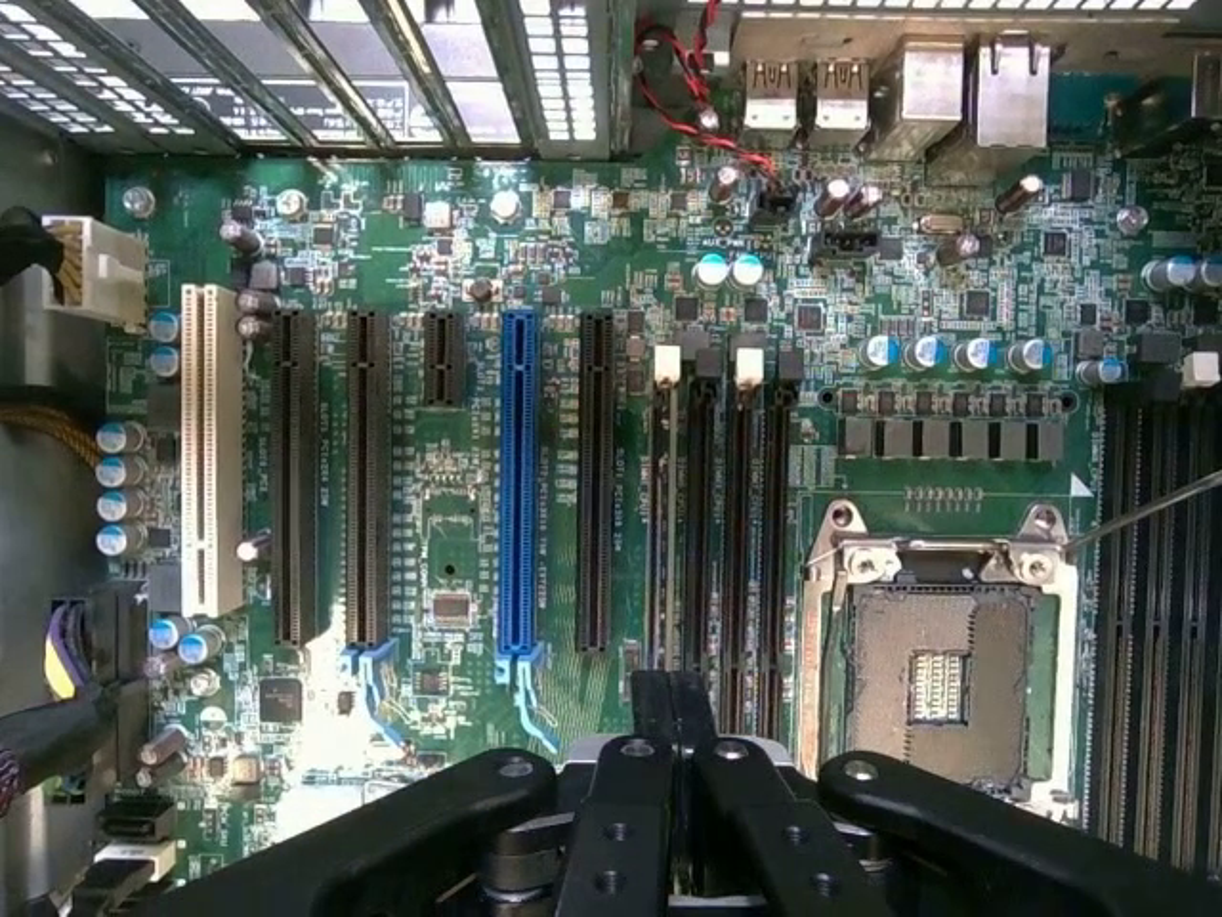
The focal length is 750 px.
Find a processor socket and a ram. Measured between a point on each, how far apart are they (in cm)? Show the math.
Processor socket: at (936, 667), depth ≈ 20.6 cm
Ram: at (665, 535), depth ≈ 20.6 cm
Gap in the image plane ≈ 8.3 cm
Depth gap = 20.6 − 20.6 = 0.0 cm
Straight-line distance = √(gap in the image plane² + depth gap²) = √(8.3² + 0.0²) = 8.3 cm
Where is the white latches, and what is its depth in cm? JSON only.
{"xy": [667, 363], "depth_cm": 18.8}
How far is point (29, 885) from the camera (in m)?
0.20
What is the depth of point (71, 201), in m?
0.20
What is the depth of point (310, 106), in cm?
17.8
